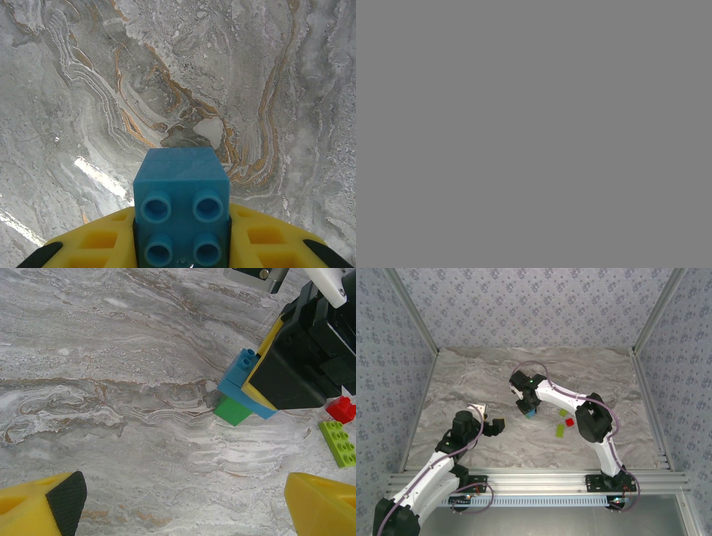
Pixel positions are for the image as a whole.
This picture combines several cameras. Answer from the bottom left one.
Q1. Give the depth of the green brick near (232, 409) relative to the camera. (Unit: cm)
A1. 24.5

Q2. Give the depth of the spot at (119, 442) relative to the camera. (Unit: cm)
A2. 21.1

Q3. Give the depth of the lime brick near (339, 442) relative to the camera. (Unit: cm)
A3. 29.7

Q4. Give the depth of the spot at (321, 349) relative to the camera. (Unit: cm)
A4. 13.6

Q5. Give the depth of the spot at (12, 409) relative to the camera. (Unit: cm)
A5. 19.5

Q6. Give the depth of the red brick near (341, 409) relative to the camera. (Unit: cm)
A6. 32.1

